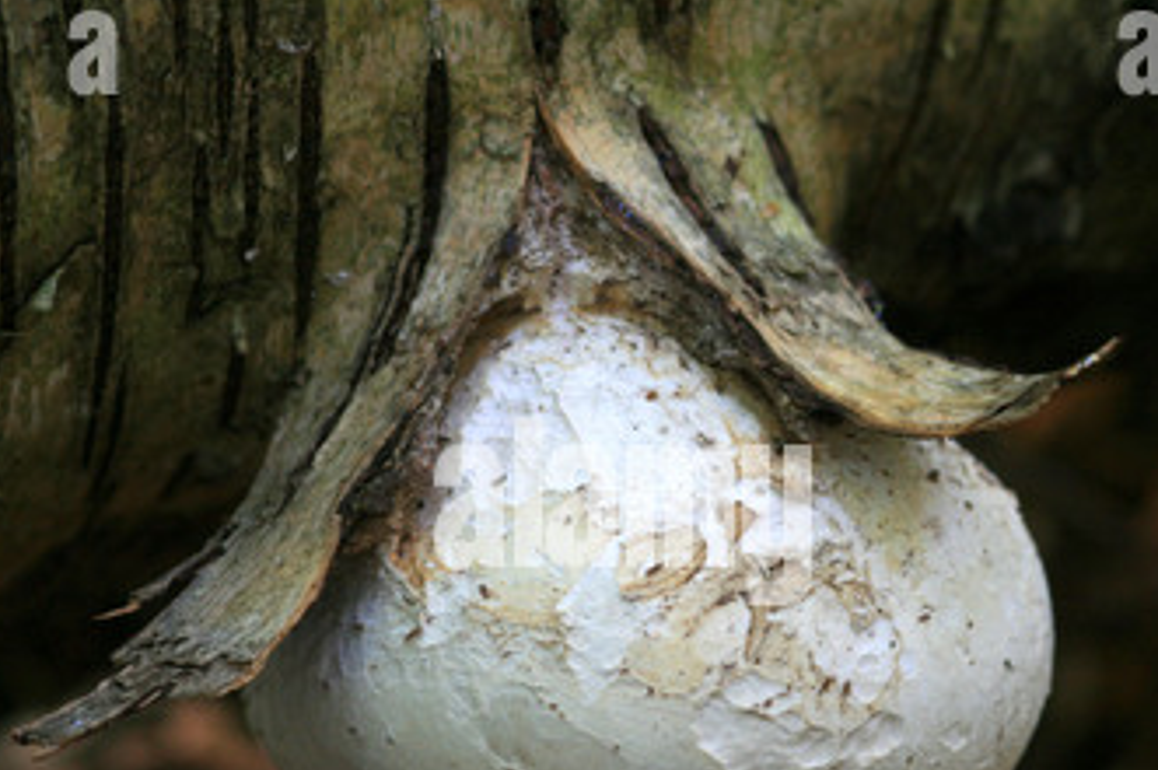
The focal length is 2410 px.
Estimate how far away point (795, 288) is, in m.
0.24
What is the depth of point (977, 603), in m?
0.24
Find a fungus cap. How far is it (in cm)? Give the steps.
Pixel: (669, 624)
Edges: (271, 659), (1047, 617)
Size in the image = sqrt((1047 - 271)^2 + (659 - 617)^2) = 777 px
Actual size: about 7.5 cm
Distance = focal length * actual size / size in the image = 2410 * 7.5 / 777 = 23.3 cm
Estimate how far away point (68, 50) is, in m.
0.22
